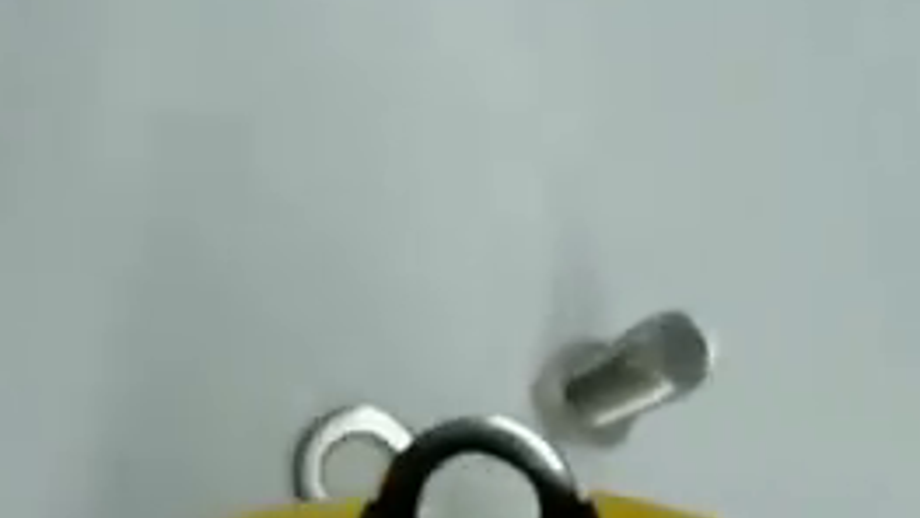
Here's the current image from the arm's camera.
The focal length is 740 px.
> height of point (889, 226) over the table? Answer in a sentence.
It's 0.0 cm up.
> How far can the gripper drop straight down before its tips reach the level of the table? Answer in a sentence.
The drop is 6.9 cm.
